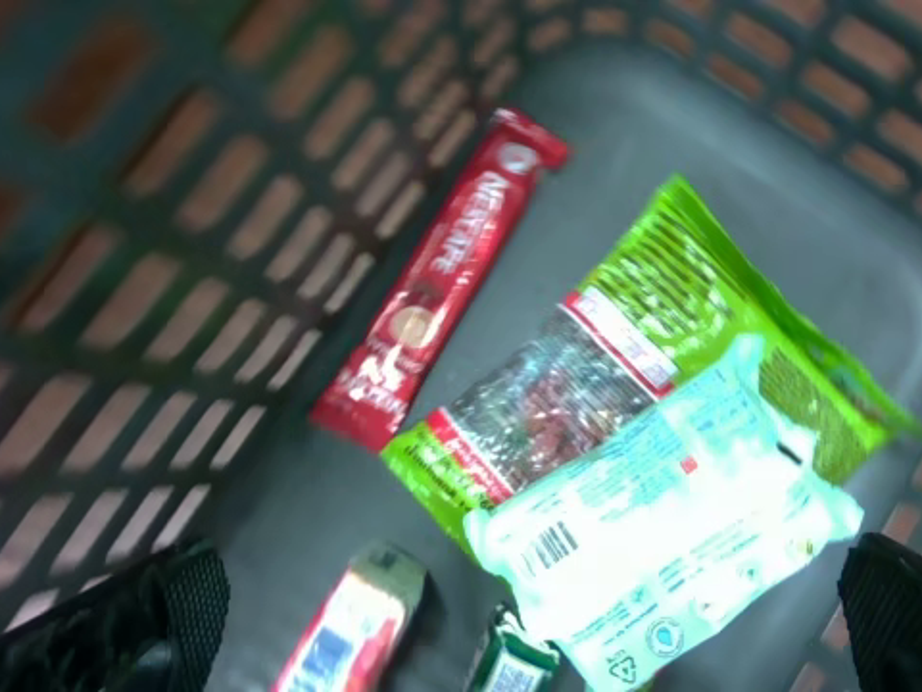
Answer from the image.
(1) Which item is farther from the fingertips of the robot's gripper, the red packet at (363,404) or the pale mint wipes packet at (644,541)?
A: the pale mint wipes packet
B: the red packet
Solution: B
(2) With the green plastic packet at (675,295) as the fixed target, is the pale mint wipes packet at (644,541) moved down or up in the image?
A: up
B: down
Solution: A
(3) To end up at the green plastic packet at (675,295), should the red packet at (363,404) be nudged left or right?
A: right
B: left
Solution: A
